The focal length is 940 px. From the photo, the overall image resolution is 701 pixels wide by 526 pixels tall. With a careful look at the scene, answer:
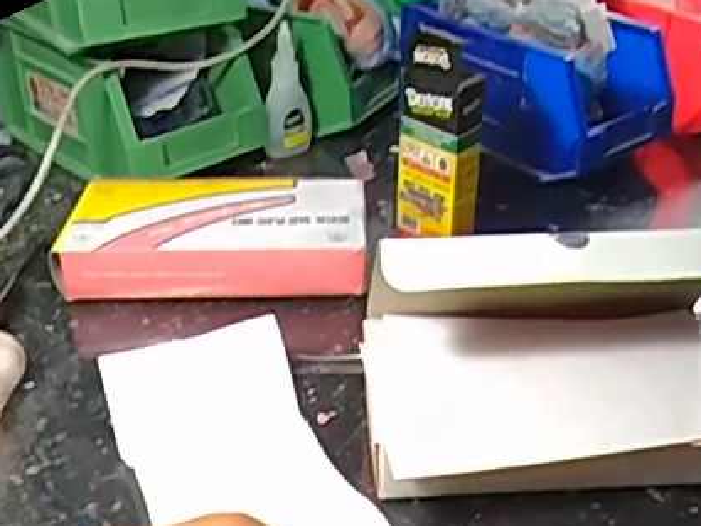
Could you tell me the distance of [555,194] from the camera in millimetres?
588

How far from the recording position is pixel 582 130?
1.841ft

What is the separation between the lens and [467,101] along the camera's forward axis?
47.1 centimetres

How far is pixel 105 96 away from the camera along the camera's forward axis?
0.542 metres

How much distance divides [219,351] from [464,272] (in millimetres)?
122

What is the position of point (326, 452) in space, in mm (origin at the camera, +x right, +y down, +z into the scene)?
(-10, 77, 384)

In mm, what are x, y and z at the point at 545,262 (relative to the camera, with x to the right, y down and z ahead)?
(72, 0, 342)

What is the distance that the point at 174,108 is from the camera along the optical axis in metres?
0.595

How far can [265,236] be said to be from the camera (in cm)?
48.0

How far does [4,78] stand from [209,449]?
0.362 metres

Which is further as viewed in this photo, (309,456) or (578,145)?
(578,145)

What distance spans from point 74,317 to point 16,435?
88 mm

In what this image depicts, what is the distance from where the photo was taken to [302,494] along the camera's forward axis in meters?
0.361

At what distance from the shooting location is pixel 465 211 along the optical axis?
20.22 inches

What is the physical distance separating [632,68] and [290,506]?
0.401m

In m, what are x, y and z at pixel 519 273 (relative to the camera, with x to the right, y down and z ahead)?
(0.062, 0.004, 0.342)

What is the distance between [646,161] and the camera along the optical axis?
2.275 ft

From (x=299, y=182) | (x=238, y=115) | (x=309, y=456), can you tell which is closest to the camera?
(x=309, y=456)

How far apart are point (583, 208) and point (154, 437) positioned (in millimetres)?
316

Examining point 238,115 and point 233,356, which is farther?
point 238,115

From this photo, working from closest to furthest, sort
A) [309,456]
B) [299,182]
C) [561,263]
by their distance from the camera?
[561,263] → [309,456] → [299,182]

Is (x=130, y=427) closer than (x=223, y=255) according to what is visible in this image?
Yes

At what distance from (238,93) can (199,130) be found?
0.043 metres
